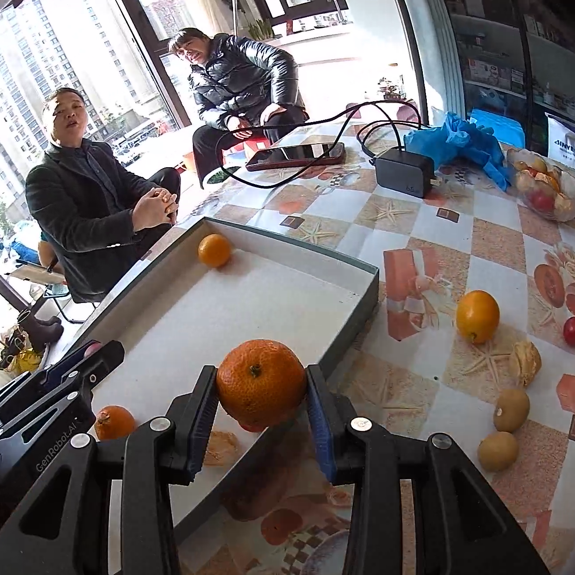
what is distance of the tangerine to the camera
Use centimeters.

9.9 cm

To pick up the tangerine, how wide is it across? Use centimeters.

3.6 cm

